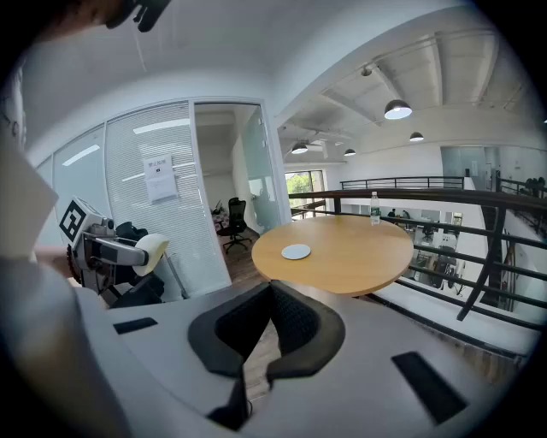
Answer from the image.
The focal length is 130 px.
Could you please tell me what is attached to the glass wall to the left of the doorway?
A white sheet of paper
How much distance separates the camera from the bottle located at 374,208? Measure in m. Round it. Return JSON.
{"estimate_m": 0.8}
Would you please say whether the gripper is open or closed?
Open
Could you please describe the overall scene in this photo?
The view shows an upper-level indoor space with a round wooden table beside dark railings that overlook a lower floor. On the left are glass partitions with blinds and an open doorway with an office chair beyond it. Pendant lamps hang from the white ceiling on the right.
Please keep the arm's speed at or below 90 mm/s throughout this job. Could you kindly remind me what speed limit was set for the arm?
The arm's speed limit is 90 mm/s.
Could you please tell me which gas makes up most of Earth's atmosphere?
Nitrogen
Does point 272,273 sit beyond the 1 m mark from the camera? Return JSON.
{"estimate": false}
